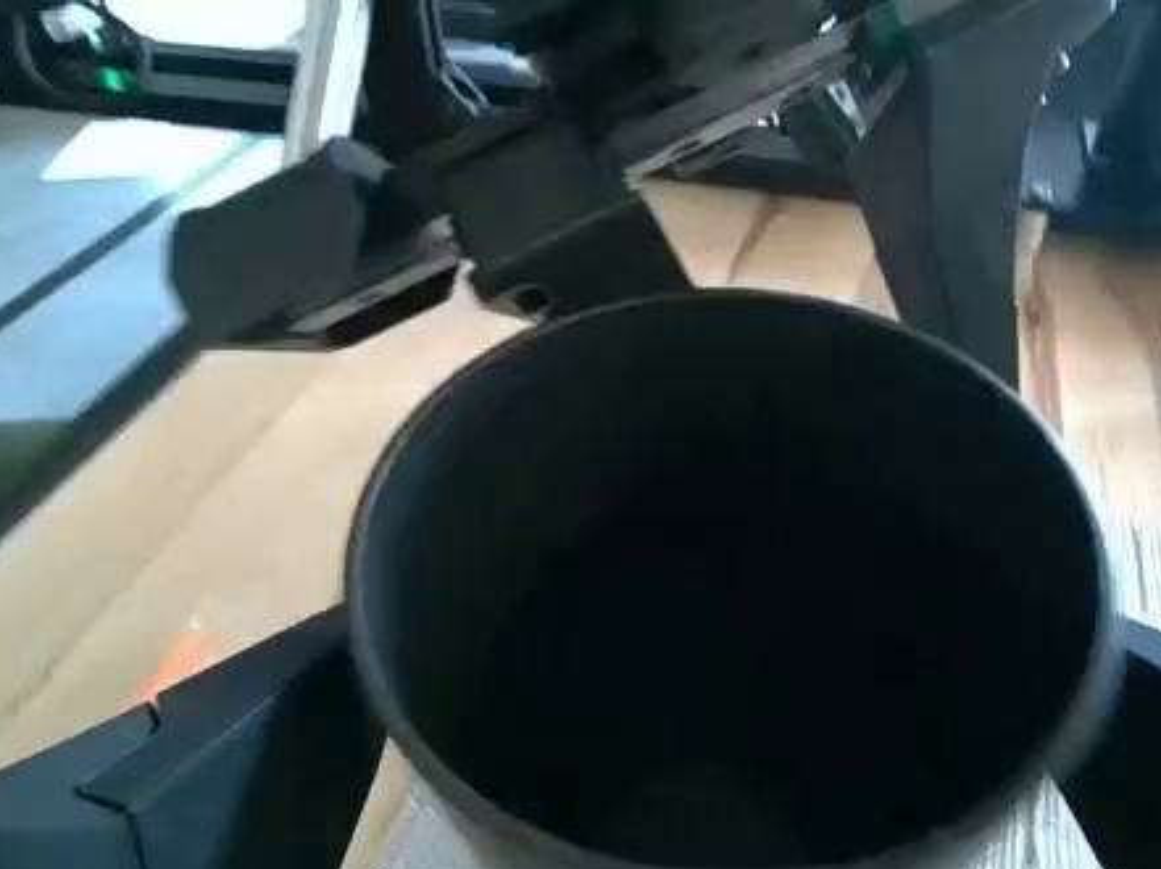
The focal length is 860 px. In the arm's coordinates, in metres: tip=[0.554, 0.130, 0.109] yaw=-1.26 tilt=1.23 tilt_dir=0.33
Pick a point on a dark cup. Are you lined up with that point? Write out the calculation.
Dark cup: at (735, 649)
Where the gripper would land if lowered vertically: (706, 850)
Gap right in the picture: about 0.005 m
Gap up in the picture: about 0.018 m
Picture right, in the arm's axes = (cos(yaw), sin(yaw)) = (cos(-1.26), sin(-1.26)) = (0.306, -0.952)
Picture up, in the arm's axes = (-sin(yaw), cos(yaw)) = (0.952, 0.306)
Move = gap right * picture right + gap up * picture up = 0.005 * (0.306, -0.952) + 0.018 * (0.952, 0.306) = (0.019, 0.001) m
Goal = tip + move = (0.554, 0.130) + (0.019, 0.001) = (0.573, 0.131) m
Length of the move = sqrt(0.019^2 + 0.001^2) = 0.019 m
Lined up (within 0.02 m)? 0.019 < 0.02, so yes
